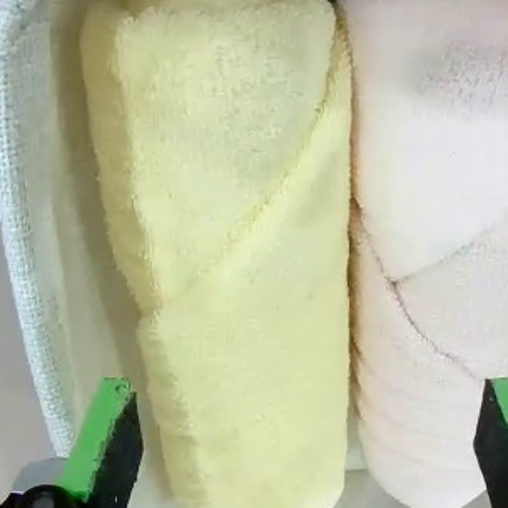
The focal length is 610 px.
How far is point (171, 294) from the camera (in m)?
0.172
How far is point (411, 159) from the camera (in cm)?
16.9
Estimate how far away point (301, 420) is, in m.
0.204
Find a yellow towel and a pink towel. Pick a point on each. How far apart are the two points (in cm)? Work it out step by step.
Yellow towel: pixel (219, 67), depth ≈ 14.5 cm
Pink towel: pixel (468, 84), depth ≈ 15.5 cm
Difference across the image ≈ 6.5 cm
Depth difference = 15.5 − 14.5 = 1.0 cm
Distance = √(difference across the image² + depth difference²) = √(6.5² + 1.0²) = 6.6 cm
